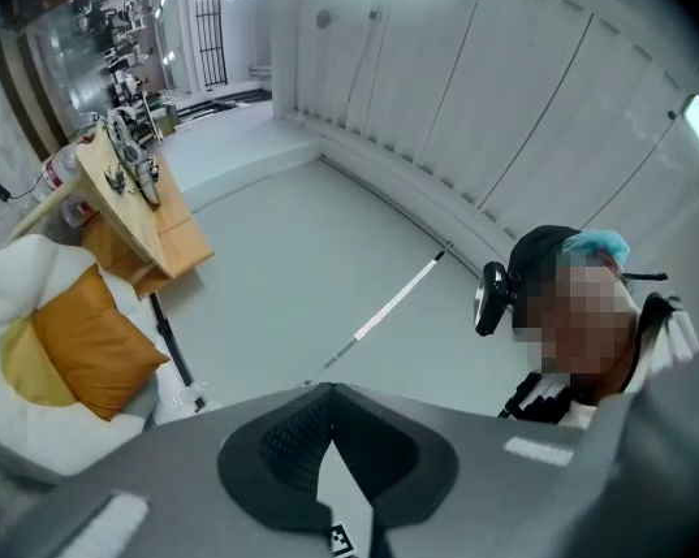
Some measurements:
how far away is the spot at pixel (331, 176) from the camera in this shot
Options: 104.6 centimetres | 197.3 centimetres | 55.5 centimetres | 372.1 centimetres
197.3 centimetres

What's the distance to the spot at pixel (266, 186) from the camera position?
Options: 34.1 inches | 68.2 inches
68.2 inches

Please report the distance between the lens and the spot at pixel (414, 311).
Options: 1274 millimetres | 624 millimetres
1274 millimetres

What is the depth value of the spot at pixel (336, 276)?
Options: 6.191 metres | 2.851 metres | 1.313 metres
1.313 metres

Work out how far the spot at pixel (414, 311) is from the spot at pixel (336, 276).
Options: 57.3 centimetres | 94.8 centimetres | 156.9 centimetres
57.3 centimetres

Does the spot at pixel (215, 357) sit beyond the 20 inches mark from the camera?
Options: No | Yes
Yes

